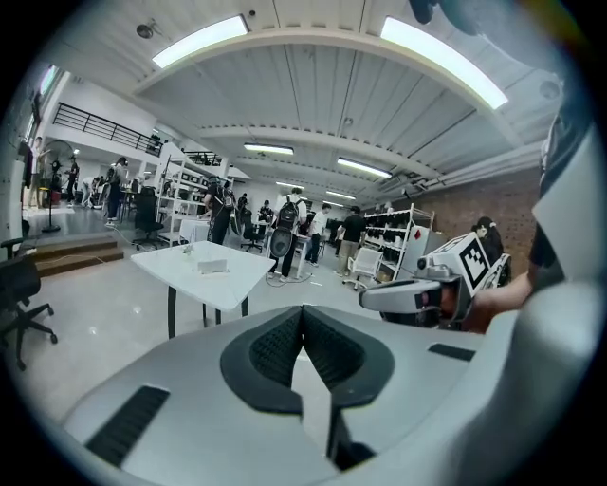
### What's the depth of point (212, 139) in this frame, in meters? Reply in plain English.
Looks like 3.20 metres.

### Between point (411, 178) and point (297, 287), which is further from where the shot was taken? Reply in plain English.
Point (411, 178), by depth.

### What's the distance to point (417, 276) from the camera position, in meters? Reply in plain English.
Looks like 0.19 metres.

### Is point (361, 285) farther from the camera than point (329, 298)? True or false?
true

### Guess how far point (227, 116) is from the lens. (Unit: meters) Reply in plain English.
Point (227, 116) sits about 2.19 metres away.

